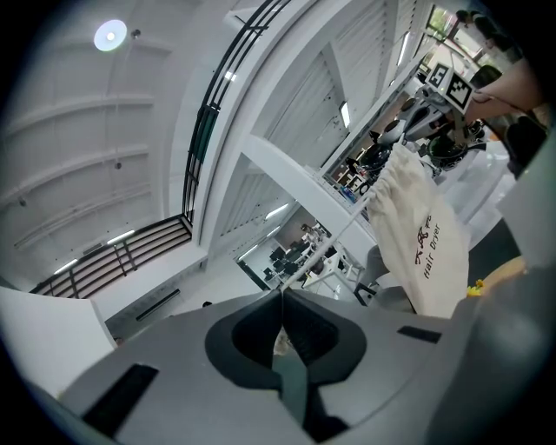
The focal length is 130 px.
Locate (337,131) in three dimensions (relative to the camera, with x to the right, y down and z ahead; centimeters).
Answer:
(136.9, -221.7, 261.8)

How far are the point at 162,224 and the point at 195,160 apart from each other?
1.718 m

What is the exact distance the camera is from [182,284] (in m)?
2.712

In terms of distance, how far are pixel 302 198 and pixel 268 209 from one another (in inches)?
129.46

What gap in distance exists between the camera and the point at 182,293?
8.419 feet

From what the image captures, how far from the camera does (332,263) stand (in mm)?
2277

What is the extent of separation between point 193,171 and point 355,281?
3.427 m

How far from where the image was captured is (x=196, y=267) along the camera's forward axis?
3.246m

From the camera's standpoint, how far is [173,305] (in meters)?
2.260

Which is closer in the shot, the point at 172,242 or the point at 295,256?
the point at 172,242

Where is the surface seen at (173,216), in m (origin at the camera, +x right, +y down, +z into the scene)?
(-2.600, -0.177, 2.678)

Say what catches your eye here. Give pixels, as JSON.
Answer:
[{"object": "bag", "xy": [419, 234]}]

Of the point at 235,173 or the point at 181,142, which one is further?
the point at 181,142

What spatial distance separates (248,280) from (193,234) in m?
2.356

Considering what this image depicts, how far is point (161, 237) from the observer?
7.365ft

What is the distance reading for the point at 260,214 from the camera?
4175 millimetres

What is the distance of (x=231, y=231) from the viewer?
3345mm

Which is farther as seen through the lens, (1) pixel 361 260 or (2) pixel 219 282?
(2) pixel 219 282
